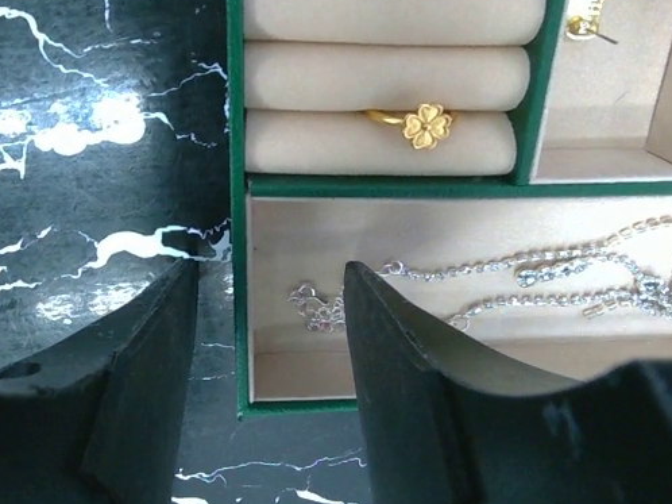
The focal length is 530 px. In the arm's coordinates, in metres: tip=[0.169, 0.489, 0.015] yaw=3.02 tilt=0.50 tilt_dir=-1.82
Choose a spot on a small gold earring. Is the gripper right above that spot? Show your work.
Small gold earring: at (587, 7)
Spot straight below the gripper: (268, 267)
Error right in the image ≈ 0.076 m
Error up in the image ≈ 0.069 m
Image right, in the arm's axes = (cos(yaw), sin(yaw)) = (cos(3.02), sin(3.02)) = (-0.993, 0.121)
Image up, in the arm's axes = (-sin(yaw), cos(yaw)) = (-0.121, -0.993)
Move = error right * image right + error up * image up = 0.076 * (-0.993, 0.121) + 0.069 * (-0.121, -0.993) = (-0.084, -0.059) m
Goal = tip + move = (0.169, 0.489) + (-0.084, -0.059) = (0.085, 0.430) m
Length of the move = sqrt((-0.084)^2 + (-0.059)^2) = 0.103 m
Lined up (within 0.02 m)? 0.103 >= 0.02, so no
